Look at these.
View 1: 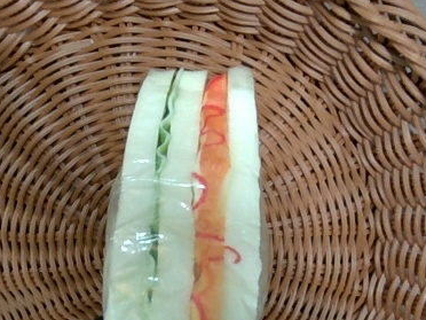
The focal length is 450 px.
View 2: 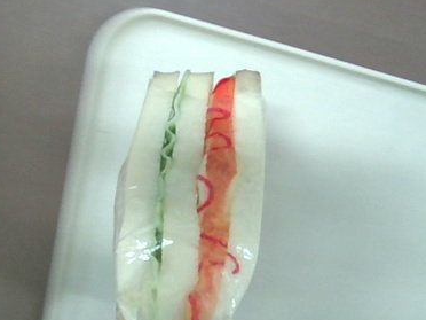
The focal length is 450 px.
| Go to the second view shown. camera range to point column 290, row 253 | 29cm |
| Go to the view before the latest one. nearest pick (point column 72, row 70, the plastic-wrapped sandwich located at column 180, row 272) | the plastic-wrapped sandwich located at column 180, row 272 |
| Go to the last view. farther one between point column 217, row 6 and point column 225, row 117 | point column 217, row 6 |
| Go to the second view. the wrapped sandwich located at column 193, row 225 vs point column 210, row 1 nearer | the wrapped sandwich located at column 193, row 225 |
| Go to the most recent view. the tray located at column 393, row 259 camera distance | 30cm |
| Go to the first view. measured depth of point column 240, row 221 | 15cm |
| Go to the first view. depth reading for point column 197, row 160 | 16cm |
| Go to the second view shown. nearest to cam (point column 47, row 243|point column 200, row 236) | point column 200, row 236 |
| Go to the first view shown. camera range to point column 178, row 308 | 13cm |
